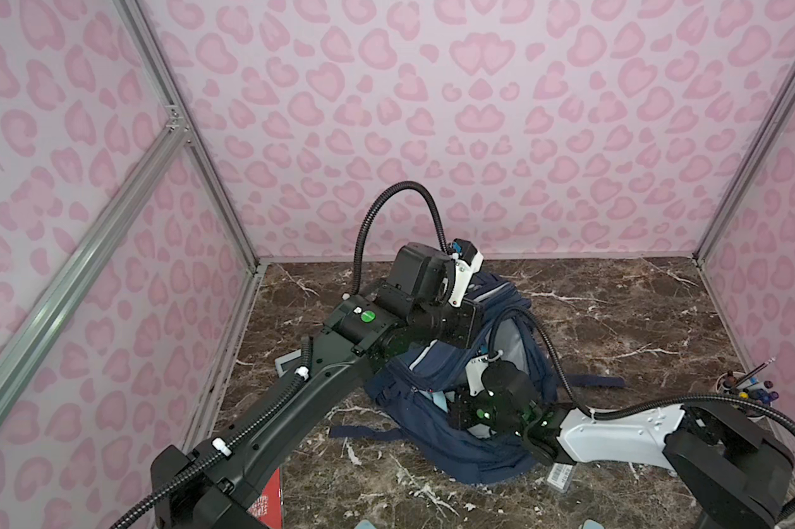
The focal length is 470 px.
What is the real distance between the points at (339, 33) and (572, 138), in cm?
51.1
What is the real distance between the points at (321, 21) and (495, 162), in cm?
43.8
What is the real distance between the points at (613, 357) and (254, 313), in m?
0.837
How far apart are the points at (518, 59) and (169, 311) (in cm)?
84.3
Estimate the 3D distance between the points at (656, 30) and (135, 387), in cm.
113.7
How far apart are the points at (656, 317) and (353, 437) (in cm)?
73.3
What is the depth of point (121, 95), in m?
0.803
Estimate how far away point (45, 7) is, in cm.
66.3
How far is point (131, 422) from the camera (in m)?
0.832
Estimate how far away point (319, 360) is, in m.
0.490
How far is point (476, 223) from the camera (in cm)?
118.8
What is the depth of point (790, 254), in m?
0.965
